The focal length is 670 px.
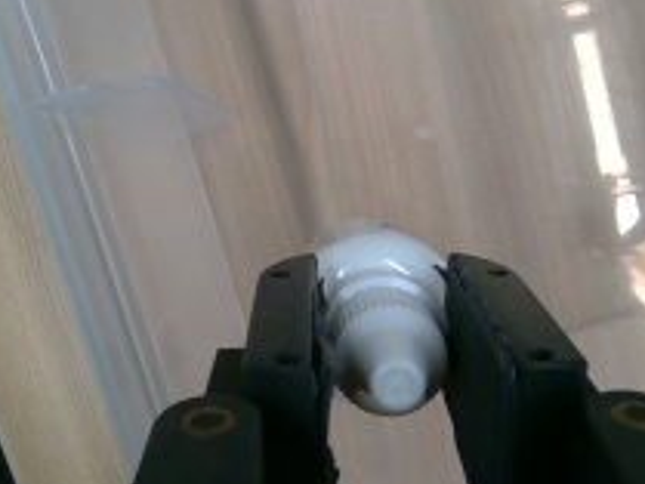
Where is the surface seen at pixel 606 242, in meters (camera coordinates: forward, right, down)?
(0.206, 0.087, 0.000)

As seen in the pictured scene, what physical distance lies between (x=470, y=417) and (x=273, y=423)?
0.091 feet

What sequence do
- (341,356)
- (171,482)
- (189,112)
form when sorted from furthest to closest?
(189,112) → (341,356) → (171,482)

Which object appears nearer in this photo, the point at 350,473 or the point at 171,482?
the point at 171,482

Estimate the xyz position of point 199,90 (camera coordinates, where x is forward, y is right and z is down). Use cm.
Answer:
(20.0, -3.6, -4.5)

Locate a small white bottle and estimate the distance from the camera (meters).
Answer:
(378, 312), 0.094 meters

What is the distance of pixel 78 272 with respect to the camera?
20.7 centimetres

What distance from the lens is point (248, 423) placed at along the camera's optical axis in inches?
2.73

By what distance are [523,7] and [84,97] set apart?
0.131 metres

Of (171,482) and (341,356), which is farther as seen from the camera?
(341,356)

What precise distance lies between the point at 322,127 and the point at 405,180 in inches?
1.16

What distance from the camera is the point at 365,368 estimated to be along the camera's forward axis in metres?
0.090

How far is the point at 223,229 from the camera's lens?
20.5 centimetres

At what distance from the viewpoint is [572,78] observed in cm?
20.0

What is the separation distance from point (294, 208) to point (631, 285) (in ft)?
0.352

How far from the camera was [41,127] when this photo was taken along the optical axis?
0.201m

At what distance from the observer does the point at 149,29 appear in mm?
198

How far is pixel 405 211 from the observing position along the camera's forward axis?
0.205 metres
